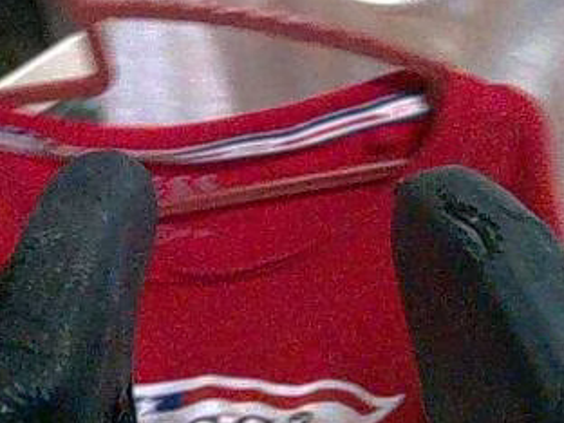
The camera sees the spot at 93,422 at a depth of 6.8 centimeters.
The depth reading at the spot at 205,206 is 25.2 centimeters.
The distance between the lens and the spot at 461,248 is 8.1 centimeters.
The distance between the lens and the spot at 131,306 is 8.2 centimeters.
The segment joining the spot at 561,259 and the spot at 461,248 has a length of 1.0 centimeters.
